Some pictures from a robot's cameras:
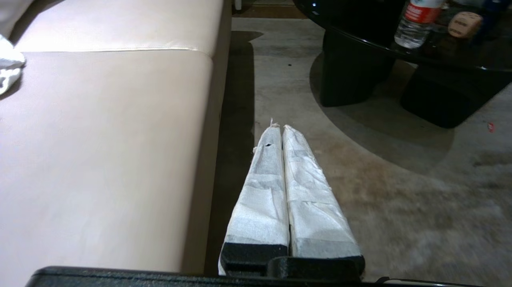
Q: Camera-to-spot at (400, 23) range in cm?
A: 61.1 centimeters.
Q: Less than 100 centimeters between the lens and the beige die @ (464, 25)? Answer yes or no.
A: Yes.
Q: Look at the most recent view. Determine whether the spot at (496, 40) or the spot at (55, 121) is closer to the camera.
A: The spot at (55, 121).
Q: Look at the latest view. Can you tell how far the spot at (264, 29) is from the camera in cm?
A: 162.6 centimeters.
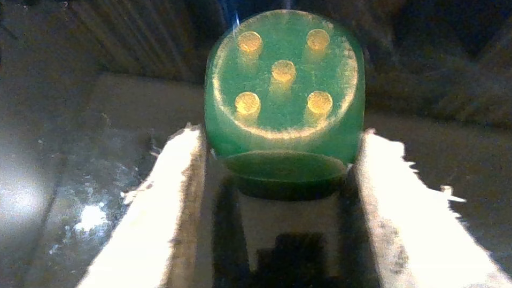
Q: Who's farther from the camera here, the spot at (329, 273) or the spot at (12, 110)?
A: The spot at (12, 110).
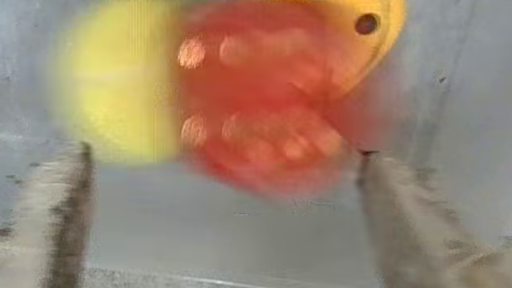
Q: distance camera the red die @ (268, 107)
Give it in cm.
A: 18.7 centimeters.
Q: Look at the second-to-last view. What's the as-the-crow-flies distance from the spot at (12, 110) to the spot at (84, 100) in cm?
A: 3.9 centimeters.
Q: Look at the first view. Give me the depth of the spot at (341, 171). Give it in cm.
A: 91.1 centimeters.
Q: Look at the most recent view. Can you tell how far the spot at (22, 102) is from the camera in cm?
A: 25.5 centimeters.
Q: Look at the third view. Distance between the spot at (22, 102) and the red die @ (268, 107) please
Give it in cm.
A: 13.8 centimeters.
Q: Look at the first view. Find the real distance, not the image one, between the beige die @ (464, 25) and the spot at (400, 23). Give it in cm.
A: 18.2 centimeters.
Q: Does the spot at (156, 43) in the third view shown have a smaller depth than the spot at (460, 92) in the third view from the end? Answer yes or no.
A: Yes.
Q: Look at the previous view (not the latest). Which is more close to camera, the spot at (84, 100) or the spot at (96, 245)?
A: The spot at (96, 245).
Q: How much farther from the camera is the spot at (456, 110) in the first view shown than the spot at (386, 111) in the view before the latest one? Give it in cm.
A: 83.6 centimeters.
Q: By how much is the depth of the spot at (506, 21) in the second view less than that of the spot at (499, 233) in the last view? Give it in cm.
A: 4.2 centimeters.
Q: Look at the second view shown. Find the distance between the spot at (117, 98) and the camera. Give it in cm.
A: 16.8 centimeters.
